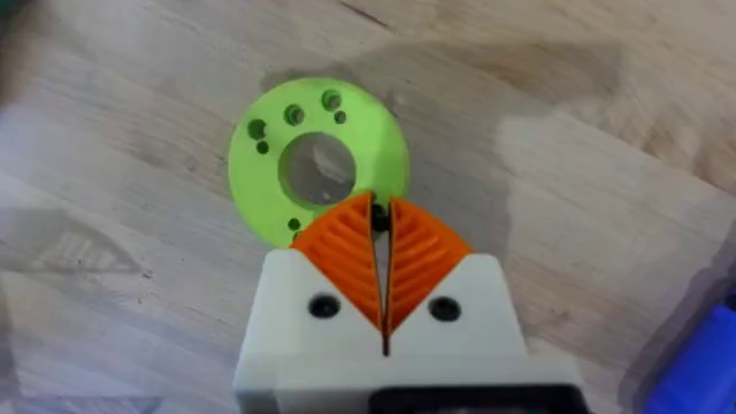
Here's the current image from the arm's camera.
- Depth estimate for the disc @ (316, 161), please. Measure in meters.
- Roughly 0.263 meters.
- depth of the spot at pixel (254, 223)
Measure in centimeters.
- Roughly 20.5 centimeters.
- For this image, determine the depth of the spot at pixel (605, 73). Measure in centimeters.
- Roughly 25.1 centimeters.
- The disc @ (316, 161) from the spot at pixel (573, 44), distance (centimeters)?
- Roughly 16.6 centimeters.
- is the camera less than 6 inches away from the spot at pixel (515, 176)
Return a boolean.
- False
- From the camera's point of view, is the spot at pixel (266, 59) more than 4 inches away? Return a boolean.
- True
